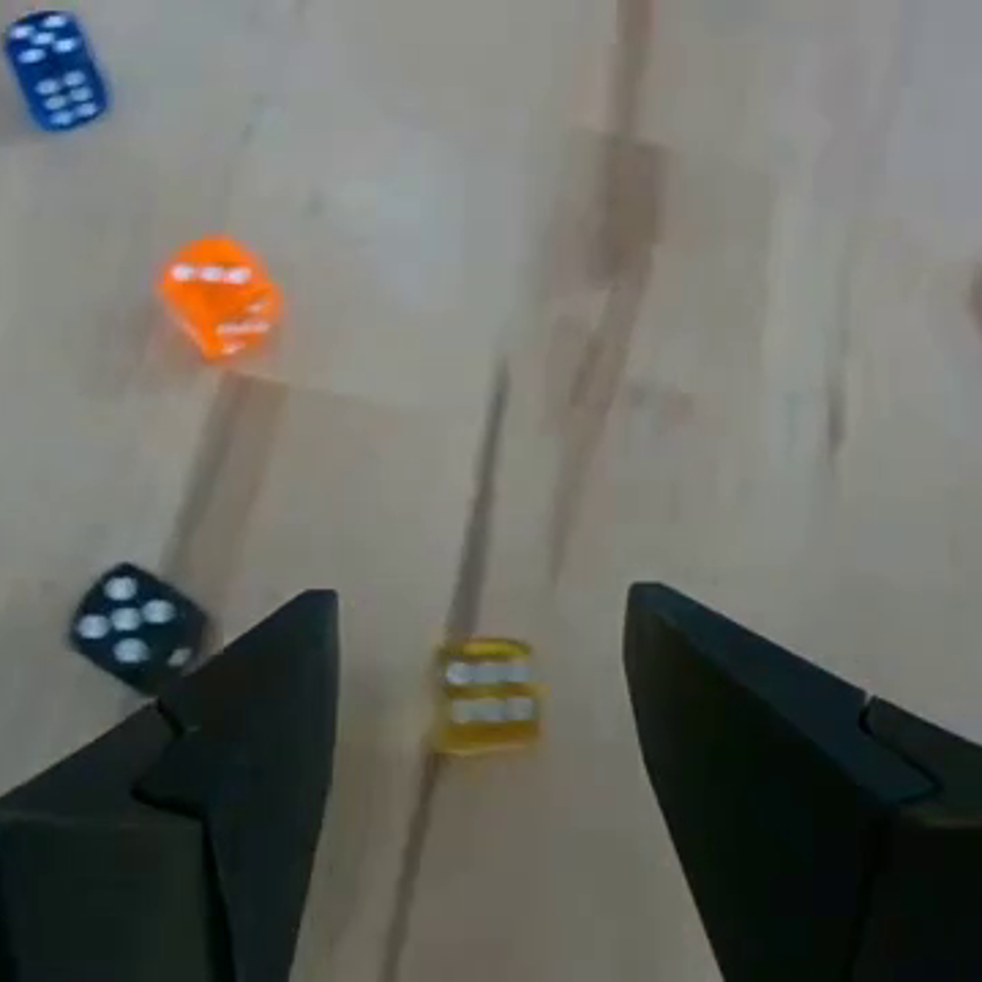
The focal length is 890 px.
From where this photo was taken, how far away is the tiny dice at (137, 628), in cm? 11.6 cm
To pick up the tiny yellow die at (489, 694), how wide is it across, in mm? 13 mm
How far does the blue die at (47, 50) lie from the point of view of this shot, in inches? 5.9 in
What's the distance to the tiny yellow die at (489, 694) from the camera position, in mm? 118 mm
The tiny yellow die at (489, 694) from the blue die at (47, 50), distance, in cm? 12.8 cm
